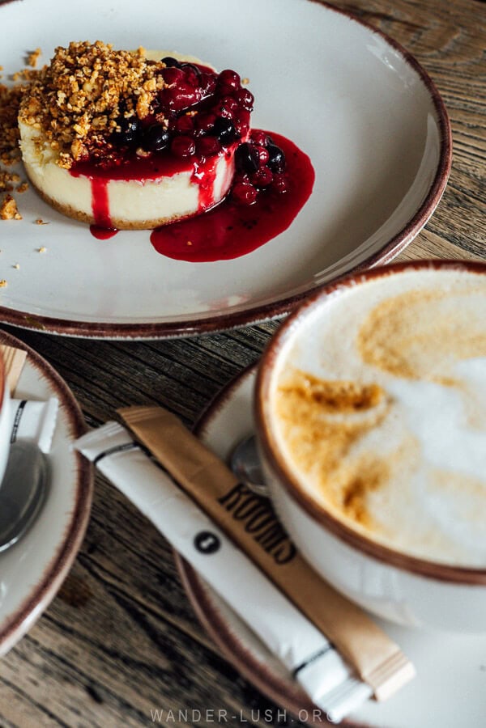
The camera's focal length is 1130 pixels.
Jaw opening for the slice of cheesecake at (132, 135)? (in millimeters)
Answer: About 86mm, judging by the image.
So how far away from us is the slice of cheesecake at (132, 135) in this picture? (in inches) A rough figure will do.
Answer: 17in from the camera.
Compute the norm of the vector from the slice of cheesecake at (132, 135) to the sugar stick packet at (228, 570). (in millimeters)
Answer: Close to 194mm.
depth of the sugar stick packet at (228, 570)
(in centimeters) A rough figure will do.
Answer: Somewhere near 30cm.
